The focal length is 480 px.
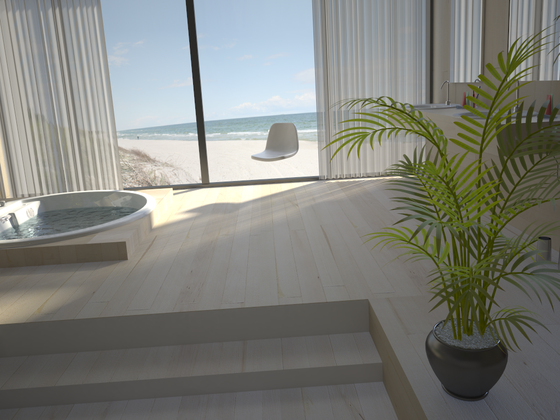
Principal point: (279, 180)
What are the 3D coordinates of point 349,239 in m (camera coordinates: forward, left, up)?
(3.28, -0.47, -0.39)

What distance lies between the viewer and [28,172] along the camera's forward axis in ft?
16.6

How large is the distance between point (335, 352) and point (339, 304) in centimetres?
23

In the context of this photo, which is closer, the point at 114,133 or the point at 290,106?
the point at 114,133

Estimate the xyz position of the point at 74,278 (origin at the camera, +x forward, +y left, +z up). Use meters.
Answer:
(2.87, 1.22, -0.57)

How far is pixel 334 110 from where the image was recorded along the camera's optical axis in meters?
5.04

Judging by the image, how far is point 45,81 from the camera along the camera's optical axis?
4.91 meters

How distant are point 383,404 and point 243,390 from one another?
601 millimetres

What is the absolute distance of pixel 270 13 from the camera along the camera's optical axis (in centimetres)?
1474

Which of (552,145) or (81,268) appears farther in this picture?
(81,268)

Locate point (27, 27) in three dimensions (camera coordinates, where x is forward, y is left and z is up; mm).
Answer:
(4809, 2513, 1529)

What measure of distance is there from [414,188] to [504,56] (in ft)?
8.02

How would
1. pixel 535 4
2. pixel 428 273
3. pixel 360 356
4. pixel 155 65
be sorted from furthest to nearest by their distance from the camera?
1. pixel 155 65
2. pixel 535 4
3. pixel 428 273
4. pixel 360 356

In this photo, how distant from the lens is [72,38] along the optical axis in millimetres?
4802

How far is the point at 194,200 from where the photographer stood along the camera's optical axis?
185 inches

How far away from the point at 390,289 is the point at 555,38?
189 cm

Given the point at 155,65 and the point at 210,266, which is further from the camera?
the point at 155,65

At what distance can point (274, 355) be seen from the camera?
2.24 meters

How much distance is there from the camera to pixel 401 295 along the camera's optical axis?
7.83 feet

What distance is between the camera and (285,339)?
7.76ft

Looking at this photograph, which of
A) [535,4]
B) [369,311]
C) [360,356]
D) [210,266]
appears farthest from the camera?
[535,4]

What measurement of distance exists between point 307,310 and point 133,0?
13.8 metres

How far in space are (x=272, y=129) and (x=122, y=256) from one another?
7.45ft
